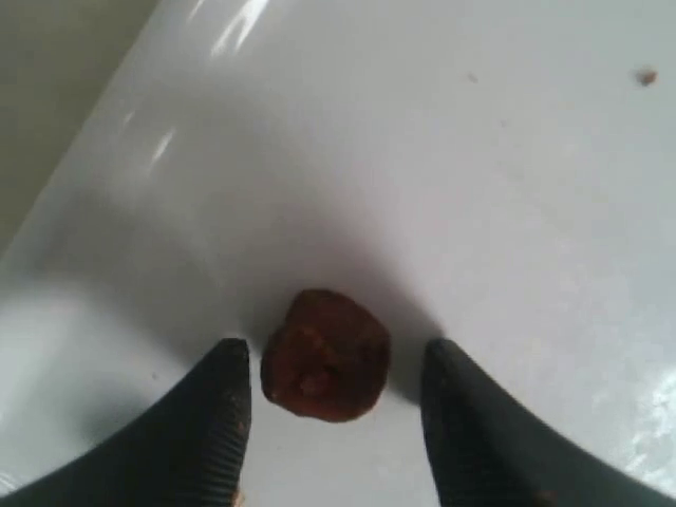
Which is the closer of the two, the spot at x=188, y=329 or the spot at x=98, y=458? spot at x=98, y=458
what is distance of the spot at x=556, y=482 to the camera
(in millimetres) 66
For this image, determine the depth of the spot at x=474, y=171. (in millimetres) 114
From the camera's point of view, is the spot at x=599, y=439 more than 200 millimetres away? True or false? False
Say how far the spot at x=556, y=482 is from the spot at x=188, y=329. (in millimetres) 89
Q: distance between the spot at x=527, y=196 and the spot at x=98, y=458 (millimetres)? 94
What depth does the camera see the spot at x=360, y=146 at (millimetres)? 115
